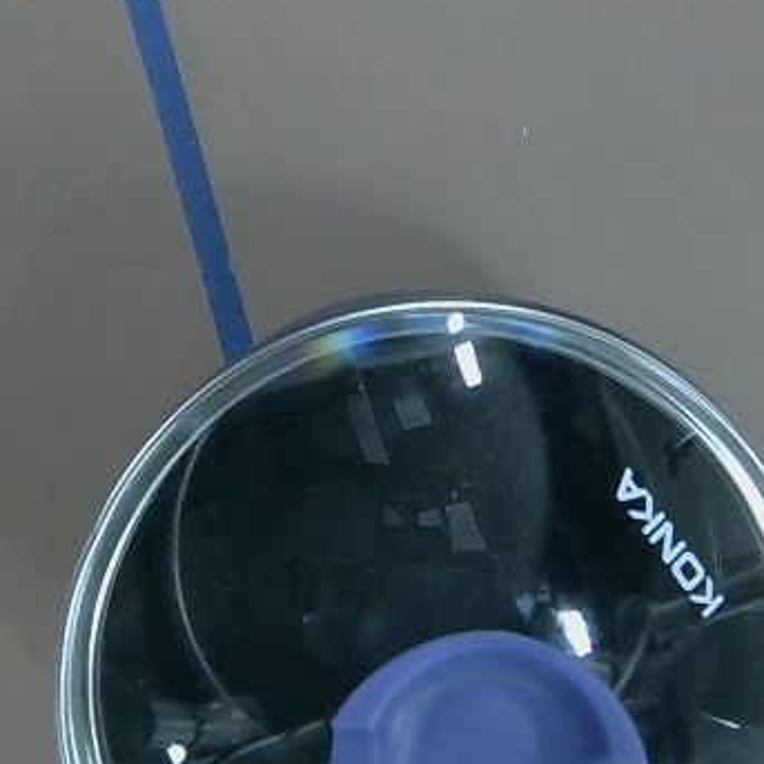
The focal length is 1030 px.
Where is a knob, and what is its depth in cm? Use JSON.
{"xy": [493, 716], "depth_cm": 18.4}
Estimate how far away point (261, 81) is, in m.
0.319
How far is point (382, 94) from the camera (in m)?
0.320
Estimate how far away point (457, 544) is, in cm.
26.1
